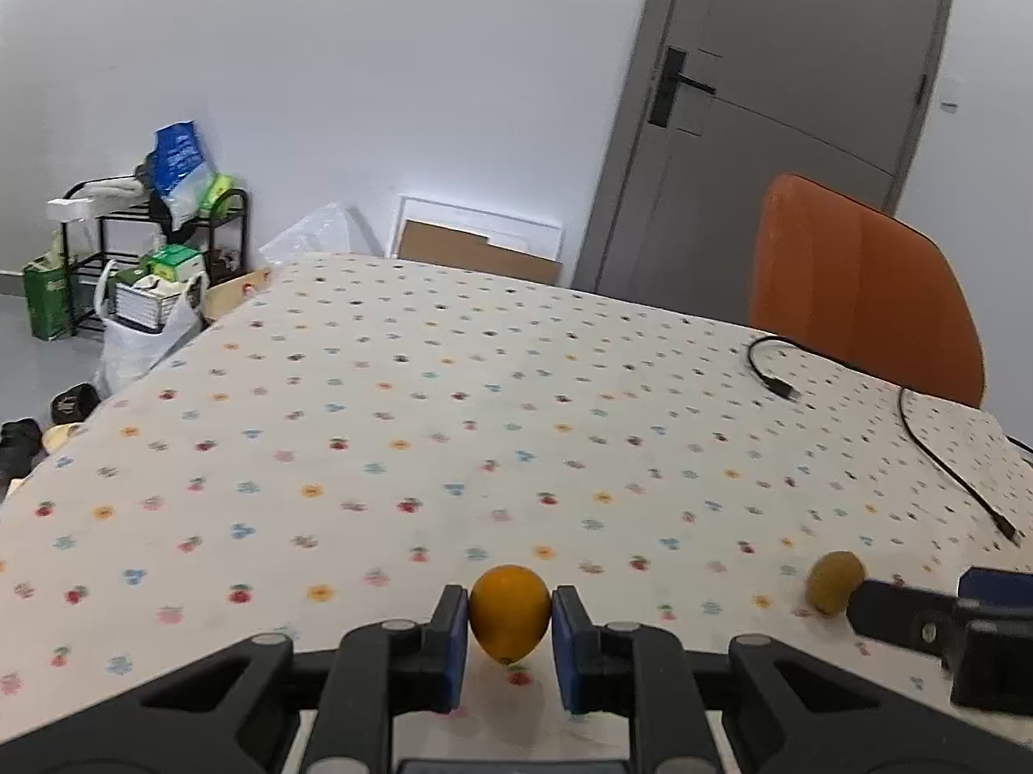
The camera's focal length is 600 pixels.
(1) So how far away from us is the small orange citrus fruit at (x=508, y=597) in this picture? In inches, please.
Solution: 5.8 inches
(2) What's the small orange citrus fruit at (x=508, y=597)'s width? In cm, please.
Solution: 2.2 centimeters
